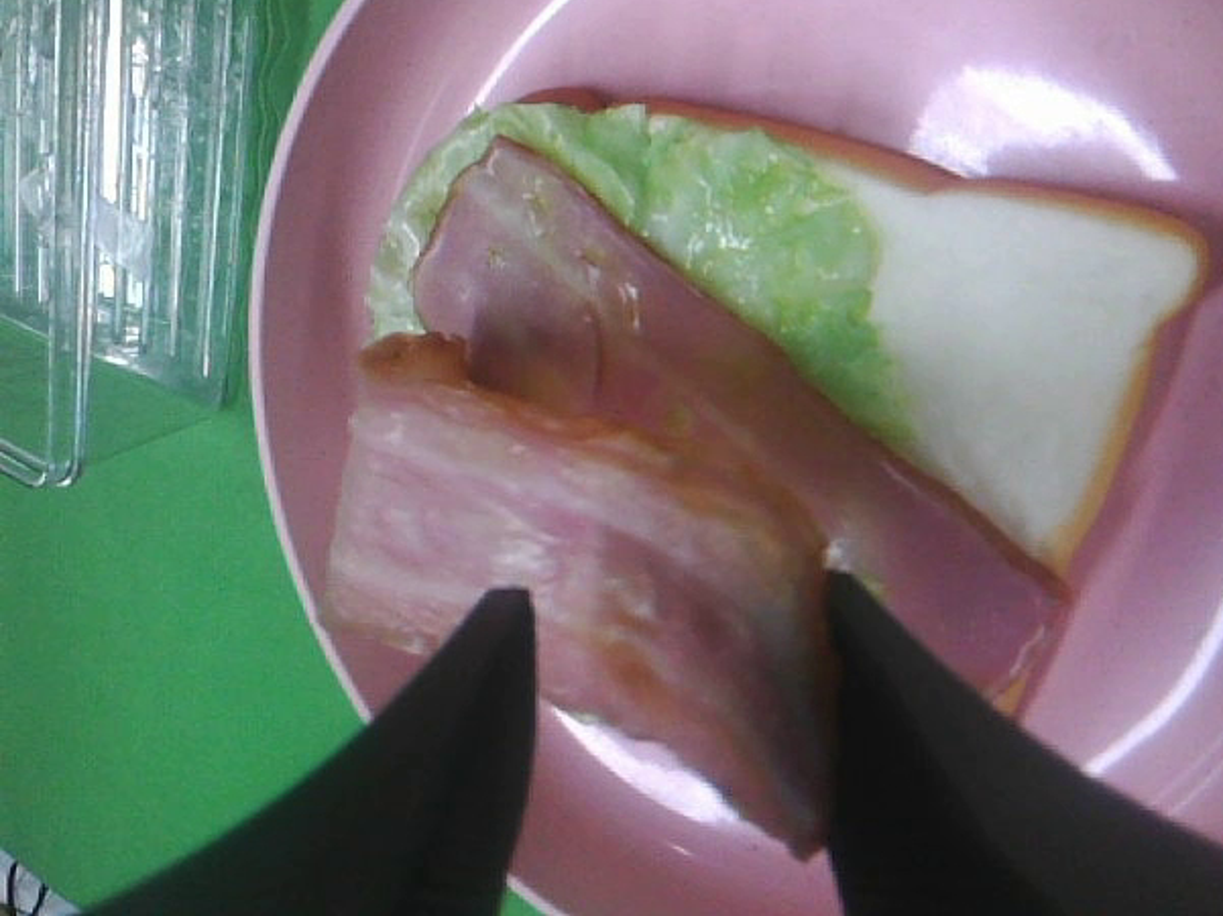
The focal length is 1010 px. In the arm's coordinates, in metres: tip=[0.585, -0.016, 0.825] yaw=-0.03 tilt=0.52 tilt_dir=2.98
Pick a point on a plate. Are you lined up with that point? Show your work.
Plate: pixel (1114, 66)
Spot straight below the gripper: (653, 656)
Error right in the image ≈ 0.033 m
Error up in the image ≈ 0.067 m
Image right, in the arm's axes = (cos(yaw), sin(yaw)) = (cos(-0.03), sin(-0.03)) = (1.000, -0.030)
Image up, in the arm's axes = (-sin(yaw), cos(yaw)) = (0.030, 1.000)
Move = error right · image right + error up · image up = 0.033 · (1.000, -0.030) + 0.067 · (0.030, 1.000) = (0.035, 0.066) m
Target = tip + move = (0.585, -0.016) + (0.035, 0.066) = (0.620, 0.050) m
Distance to move = √(0.035² + 0.066²) = 0.075 m
Lined up (within 0.02 m)? 0.075 ≥ 0.02, so no
